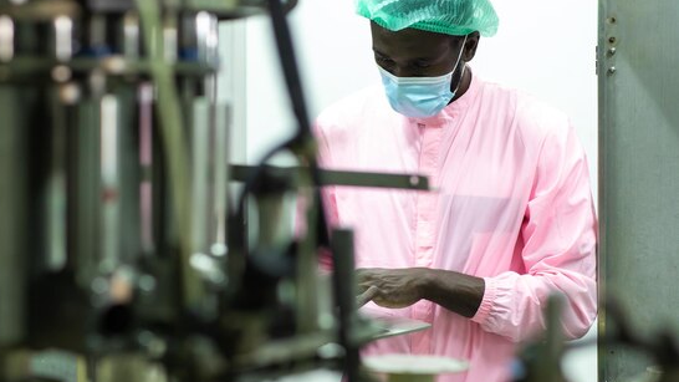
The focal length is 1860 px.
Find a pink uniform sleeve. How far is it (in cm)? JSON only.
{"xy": [550, 249], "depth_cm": 319.2}
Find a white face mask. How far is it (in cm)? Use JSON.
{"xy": [420, 91], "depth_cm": 322.8}
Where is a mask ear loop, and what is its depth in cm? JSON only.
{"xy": [463, 69], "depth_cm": 331.7}
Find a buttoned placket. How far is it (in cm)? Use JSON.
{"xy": [427, 214], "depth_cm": 324.2}
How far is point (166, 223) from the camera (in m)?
1.973
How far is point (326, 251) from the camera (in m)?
2.066
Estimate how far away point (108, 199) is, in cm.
192.8
